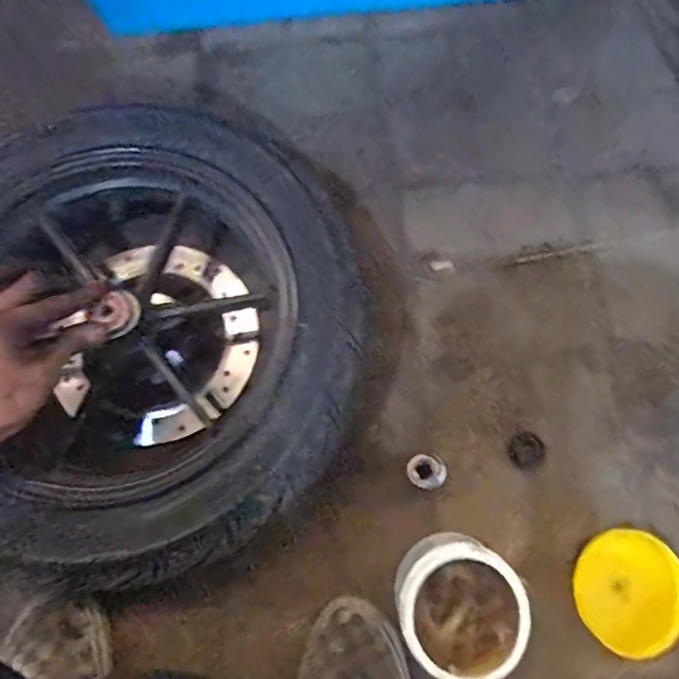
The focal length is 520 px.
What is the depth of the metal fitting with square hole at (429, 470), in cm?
50.1
